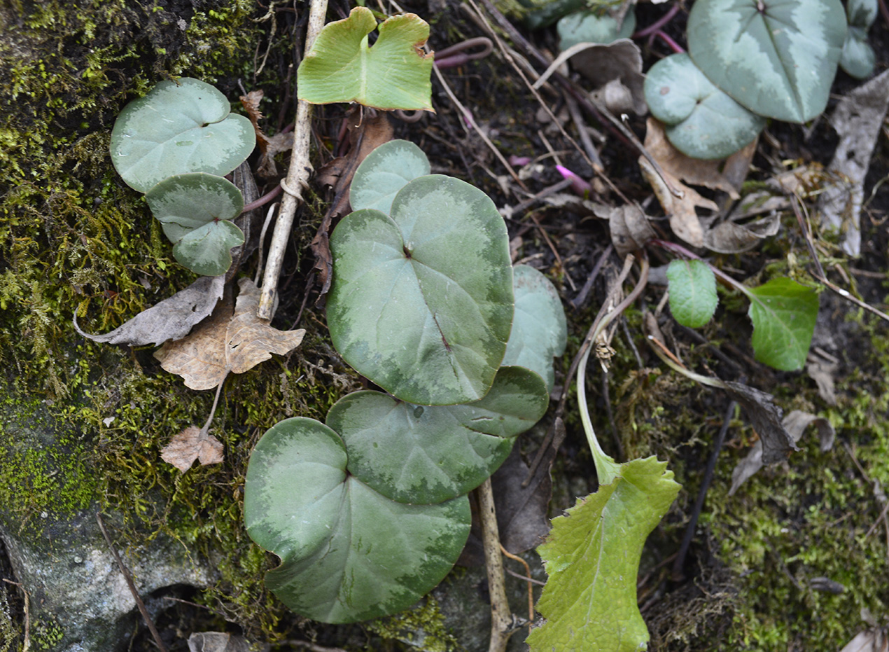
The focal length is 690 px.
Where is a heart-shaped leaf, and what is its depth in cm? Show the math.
Position in the image: (423, 292)
Edges: (421, 404), (427, 176)
Size in pixels = sqrt((427 - 421)^2 + (404 - 176)^2) = 228 px
Physical size: about 4.9 cm
Depth = focal length * physical size / size in pixels = 690 * 4.9 / 228 = 14.8 cm
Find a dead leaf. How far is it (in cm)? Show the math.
Position in the image: (166, 316)
Edges: (88, 338), (221, 292)
Size in pixels = sqrt((221 - 88)^2 + (338 - 292)^2) = 141 px
Physical size: about 3.2 cm
Depth = focal length * physical size / size in pixels = 690 * 3.2 / 141 = 15.7 cm
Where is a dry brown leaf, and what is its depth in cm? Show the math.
Position in the image: (226, 342)
Edges: (165, 369), (300, 328)
Size in pixels = sqrt((300 - 165)^2 + (369 - 328)^2) = 141 px
Physical size: about 3.2 cm
Depth = focal length * physical size / size in pixels = 690 * 3.2 / 141 = 15.7 cm
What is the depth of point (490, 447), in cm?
15.8
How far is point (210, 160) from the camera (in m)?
0.15
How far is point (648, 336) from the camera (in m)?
0.19
